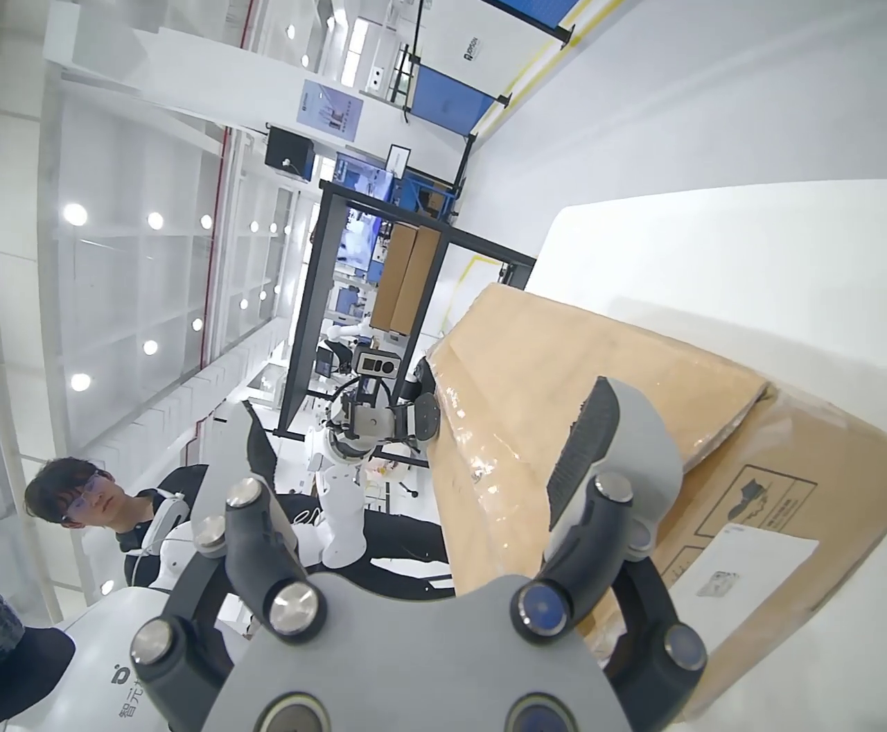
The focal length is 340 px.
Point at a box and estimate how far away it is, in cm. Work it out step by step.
Location: (402, 235)
Edge pixels: (378, 328), (406, 225)
Size in the image = sqrt((406 - 378)^2 + (328 - 225)^2) = 107 px
True size ≈ 30.1 cm
Depth = focal length * true size / size in the image = 340 * 30.1 / 107 = 95.6 cm
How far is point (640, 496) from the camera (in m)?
0.08
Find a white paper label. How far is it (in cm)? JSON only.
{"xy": [743, 565], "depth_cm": 13.3}
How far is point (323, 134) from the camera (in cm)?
363.8
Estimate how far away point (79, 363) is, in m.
3.10
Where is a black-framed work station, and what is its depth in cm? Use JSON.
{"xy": [337, 199], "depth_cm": 90.6}
